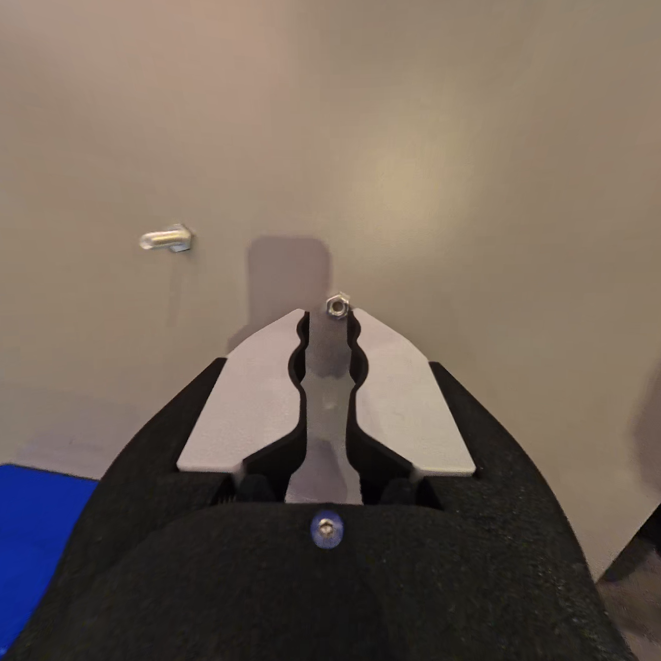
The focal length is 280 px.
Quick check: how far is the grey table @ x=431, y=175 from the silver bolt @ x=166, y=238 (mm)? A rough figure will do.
Best guess: 142 mm.
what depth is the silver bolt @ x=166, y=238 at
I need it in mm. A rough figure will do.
The camera is 148 mm from the silver bolt @ x=166, y=238.
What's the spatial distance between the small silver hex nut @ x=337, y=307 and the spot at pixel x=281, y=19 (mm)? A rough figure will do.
roughly 139 mm
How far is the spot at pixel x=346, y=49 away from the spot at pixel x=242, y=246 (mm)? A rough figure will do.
~107 mm
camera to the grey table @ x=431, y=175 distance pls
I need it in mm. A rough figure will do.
149 mm from the camera.
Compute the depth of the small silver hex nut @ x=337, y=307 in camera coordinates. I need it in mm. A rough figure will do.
Roughly 175 mm.
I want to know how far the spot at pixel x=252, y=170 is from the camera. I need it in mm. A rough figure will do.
Estimated at 152 mm.
